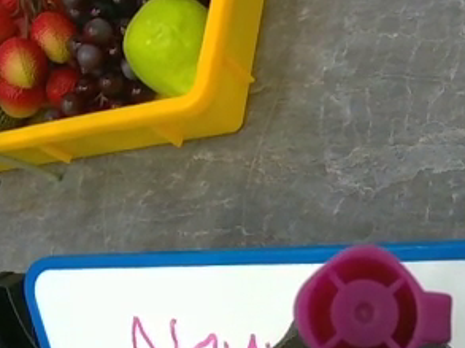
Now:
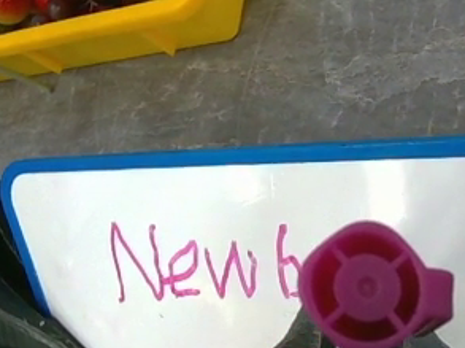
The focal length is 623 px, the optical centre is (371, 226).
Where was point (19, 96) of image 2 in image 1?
[28, 184]
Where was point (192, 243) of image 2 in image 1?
[212, 336]
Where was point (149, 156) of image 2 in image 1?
[174, 255]
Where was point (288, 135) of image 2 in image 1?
[291, 222]
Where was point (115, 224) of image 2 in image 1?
[136, 319]
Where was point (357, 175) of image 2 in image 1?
hidden
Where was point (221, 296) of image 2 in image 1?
out of view
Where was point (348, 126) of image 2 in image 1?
[349, 213]
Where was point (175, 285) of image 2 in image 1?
out of view
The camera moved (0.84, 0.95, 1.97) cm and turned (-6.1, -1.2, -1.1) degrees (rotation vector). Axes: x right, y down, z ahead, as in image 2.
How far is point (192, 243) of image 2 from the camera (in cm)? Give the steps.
Match in image 1: (212, 336)
Lens distortion: small
With the camera's turn undone = (212, 336) rotated by (6.1, 1.2, 1.1) degrees = (226, 265)
Shift in x = 226 - 192 = 34 px
Pixels from centre = 226 - 371 = -145 px
Depth = (focal length * move right - pixels from centre * move ahead) / shift = (623 * 0.84 - (-145) * 1.97) / 34 = (523.32 - (-285.65)) / 34 = 808.97 / 34 = 23.8 cm
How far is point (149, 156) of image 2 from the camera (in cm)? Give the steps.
Match in image 1: (174, 255)
Lens distortion: small
With the camera's turn undone = (174, 255) rotated by (6.1, 1.2, 1.1) degrees = (188, 185)
Shift in x = 188 - 149 = 39 px
Pixels from centre = 188 - 371 = -183 px
Depth = (focal length * move right - pixels from centre * move ahead) / shift = (623 * 0.84 - (-183) * 1.97) / 39 = (523.32 - (-360.51)) / 39 = 883.83 / 39 = 22.7 cm
